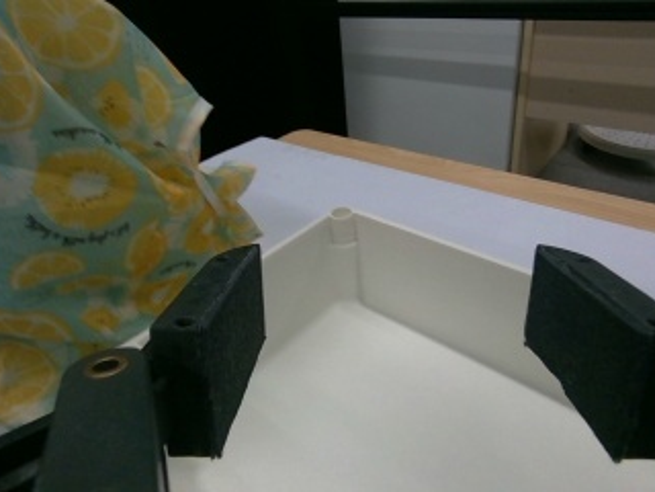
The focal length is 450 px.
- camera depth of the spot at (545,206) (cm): 47.9
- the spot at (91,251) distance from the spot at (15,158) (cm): 5.8
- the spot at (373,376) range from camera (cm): 30.2
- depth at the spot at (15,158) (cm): 22.7
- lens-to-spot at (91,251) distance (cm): 25.7
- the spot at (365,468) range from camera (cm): 25.0
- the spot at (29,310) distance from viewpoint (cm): 26.0
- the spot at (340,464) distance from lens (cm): 25.4
